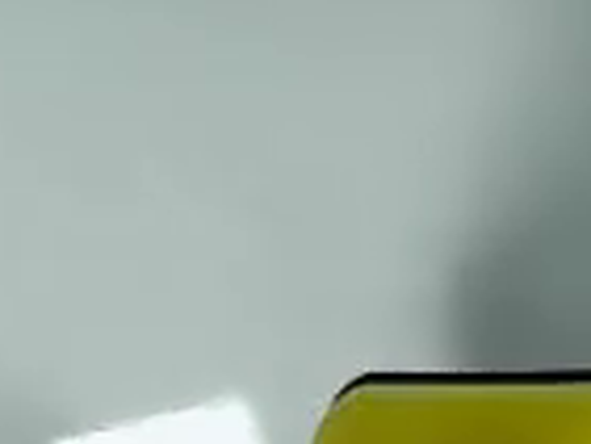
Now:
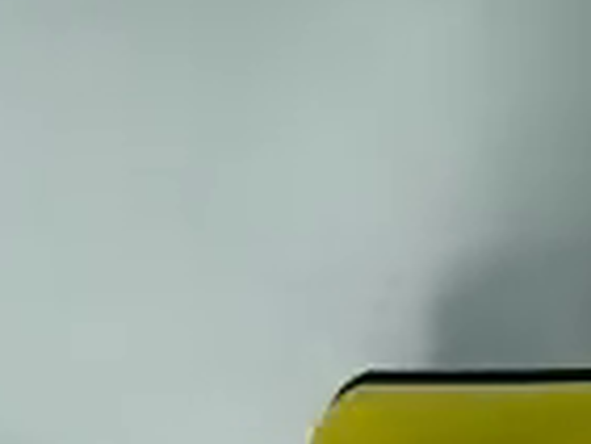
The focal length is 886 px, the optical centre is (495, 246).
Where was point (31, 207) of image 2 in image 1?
out of view
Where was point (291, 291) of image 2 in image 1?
out of view
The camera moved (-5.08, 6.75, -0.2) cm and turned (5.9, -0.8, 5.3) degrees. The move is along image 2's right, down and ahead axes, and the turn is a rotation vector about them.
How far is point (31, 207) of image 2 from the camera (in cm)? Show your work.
Same point in image 1: out of view, so can't triangulate
Depth ≈ 17.3 cm
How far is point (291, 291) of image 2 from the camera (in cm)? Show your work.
Same point in image 1: out of view, so can't triangulate
Depth ≈ 17.4 cm
